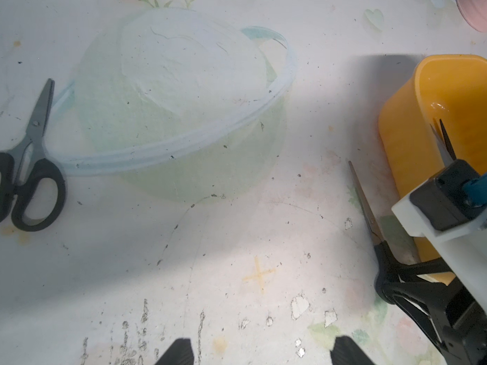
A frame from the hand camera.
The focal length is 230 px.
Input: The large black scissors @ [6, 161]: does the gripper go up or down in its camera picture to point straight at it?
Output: The gripper should go up.
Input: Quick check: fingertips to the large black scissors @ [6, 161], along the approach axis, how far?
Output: 10cm along the approach axis.
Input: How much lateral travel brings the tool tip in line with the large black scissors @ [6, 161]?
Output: That's 19cm to the left.
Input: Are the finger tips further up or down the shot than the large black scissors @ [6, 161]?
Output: The finger tips are further down in the shot.
